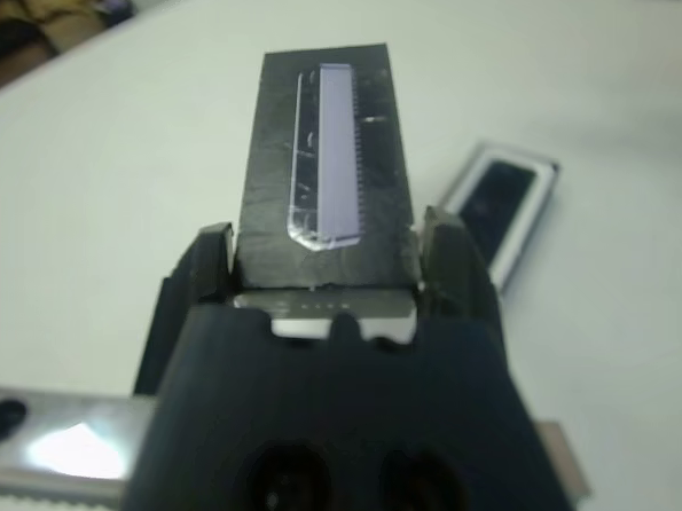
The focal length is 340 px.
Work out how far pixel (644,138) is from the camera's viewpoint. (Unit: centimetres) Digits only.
24.5
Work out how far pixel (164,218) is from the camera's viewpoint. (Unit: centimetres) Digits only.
23.7
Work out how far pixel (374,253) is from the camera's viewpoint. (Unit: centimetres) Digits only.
9.6
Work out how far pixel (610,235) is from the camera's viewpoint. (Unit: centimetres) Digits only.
20.2
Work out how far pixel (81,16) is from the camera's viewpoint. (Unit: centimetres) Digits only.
197.6
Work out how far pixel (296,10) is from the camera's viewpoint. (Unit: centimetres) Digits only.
44.1
